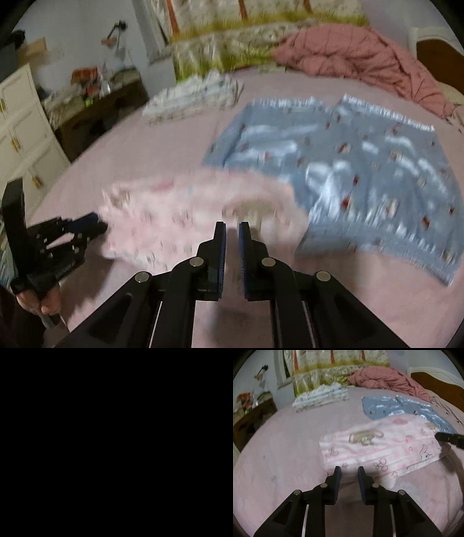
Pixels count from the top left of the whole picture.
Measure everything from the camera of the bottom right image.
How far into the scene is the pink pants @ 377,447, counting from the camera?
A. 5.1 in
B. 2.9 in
A
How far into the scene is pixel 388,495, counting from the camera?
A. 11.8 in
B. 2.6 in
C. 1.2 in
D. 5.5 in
B
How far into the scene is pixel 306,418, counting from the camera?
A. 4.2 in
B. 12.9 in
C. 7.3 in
B
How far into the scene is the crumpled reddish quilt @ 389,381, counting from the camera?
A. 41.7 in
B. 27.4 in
B
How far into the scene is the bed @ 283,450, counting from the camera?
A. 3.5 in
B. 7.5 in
B
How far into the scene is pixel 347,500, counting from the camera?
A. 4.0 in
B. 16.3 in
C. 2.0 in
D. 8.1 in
A
